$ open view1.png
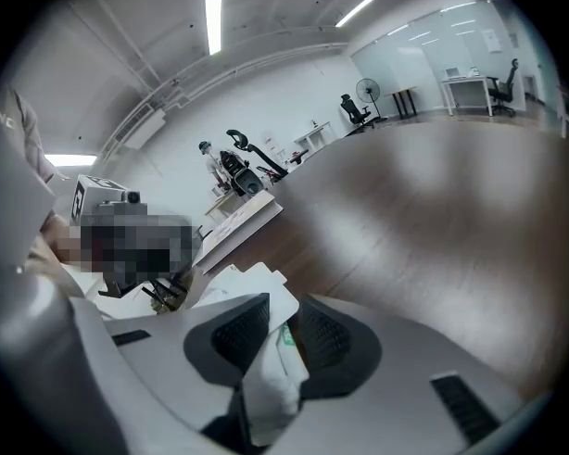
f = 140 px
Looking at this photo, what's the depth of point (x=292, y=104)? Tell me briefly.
In camera coordinates, point (x=292, y=104) has a depth of 2.75m.
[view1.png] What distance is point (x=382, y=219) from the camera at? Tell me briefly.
Point (x=382, y=219) sits 0.15m from the camera.
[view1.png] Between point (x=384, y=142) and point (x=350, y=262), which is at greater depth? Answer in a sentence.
Of the pair point (x=384, y=142) and point (x=350, y=262), the one farther out is point (x=384, y=142).
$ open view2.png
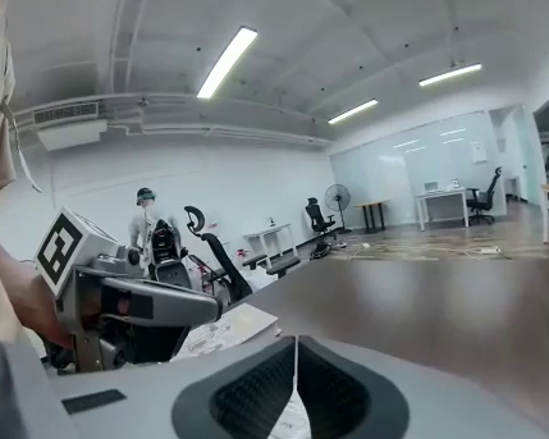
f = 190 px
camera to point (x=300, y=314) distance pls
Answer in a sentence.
From the look of it, point (x=300, y=314) is 0.47m from the camera.
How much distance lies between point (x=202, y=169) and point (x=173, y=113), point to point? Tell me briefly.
Measured point to point, point (x=202, y=169) and point (x=173, y=113) are 1.12m apart.
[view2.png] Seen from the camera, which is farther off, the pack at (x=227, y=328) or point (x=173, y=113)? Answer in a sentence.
Of the pack at (x=227, y=328) and point (x=173, y=113), the more distant from the viewpoint is point (x=173, y=113).
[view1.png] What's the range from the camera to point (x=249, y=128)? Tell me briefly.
The camera is separated from point (x=249, y=128) by 2.71m.
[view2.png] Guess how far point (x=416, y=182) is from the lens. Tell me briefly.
The range from the camera to point (x=416, y=182) is 3.80m.
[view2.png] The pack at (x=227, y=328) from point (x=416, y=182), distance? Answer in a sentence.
The pack at (x=227, y=328) and point (x=416, y=182) sit about 4.94m from each other.
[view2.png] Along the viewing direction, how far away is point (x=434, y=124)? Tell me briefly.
The camera sees point (x=434, y=124) at a depth of 3.26m.
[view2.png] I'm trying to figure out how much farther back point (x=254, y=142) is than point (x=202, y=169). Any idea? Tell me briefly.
Point (x=254, y=142) sits deeper in the scene than point (x=202, y=169), by 0.76m.
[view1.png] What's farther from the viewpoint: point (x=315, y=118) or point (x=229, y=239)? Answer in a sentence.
Checking point (x=315, y=118) against point (x=229, y=239), the farther from the camera turns out to be point (x=315, y=118).
